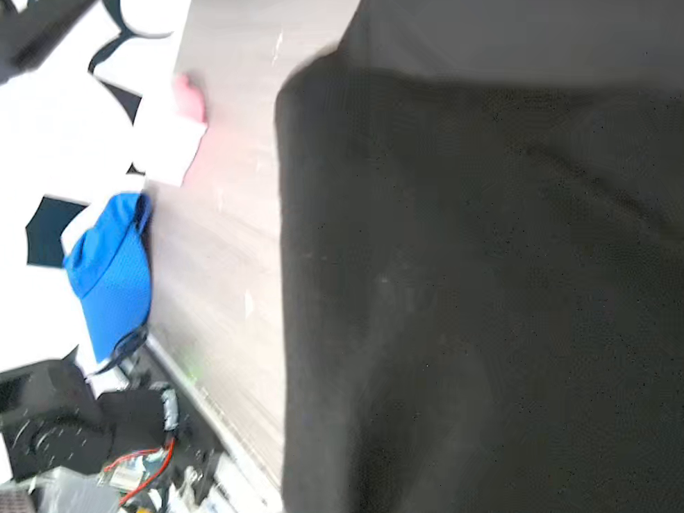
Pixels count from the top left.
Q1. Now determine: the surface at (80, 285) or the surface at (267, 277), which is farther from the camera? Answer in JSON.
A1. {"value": "surface at (80, 285)"}

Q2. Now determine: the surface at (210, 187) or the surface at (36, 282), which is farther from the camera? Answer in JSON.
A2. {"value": "surface at (36, 282)"}

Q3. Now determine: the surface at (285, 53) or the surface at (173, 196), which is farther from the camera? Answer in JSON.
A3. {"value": "surface at (173, 196)"}

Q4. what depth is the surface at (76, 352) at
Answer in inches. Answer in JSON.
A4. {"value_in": 29.1}

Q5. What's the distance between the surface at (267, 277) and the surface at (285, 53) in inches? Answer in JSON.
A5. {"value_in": 8.0}

